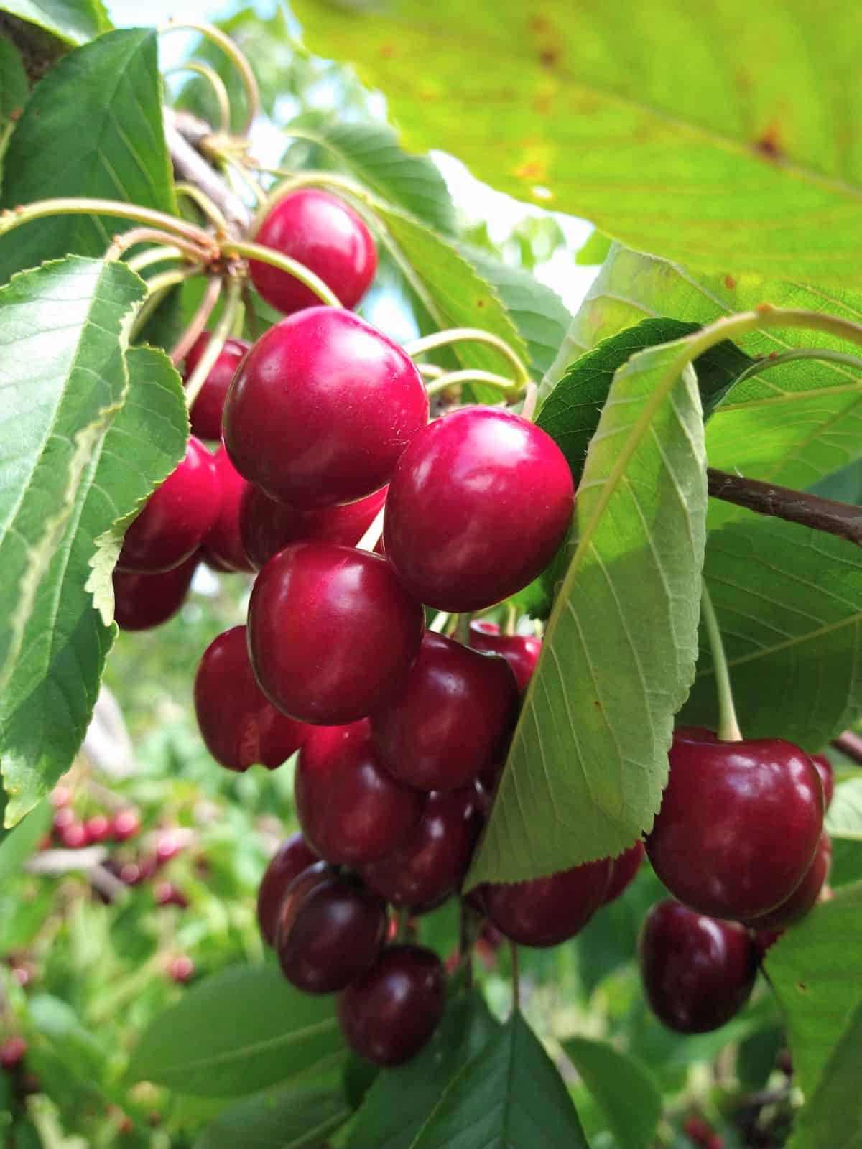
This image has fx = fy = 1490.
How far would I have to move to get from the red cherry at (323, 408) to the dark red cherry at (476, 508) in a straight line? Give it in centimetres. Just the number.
2.3
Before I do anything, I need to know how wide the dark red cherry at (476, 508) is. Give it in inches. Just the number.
0.9
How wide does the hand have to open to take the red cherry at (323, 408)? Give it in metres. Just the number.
0.023
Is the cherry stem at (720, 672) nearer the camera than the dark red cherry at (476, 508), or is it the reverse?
dark red cherry
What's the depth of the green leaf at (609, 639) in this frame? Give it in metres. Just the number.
0.169
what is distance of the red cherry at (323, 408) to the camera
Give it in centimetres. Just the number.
17.4
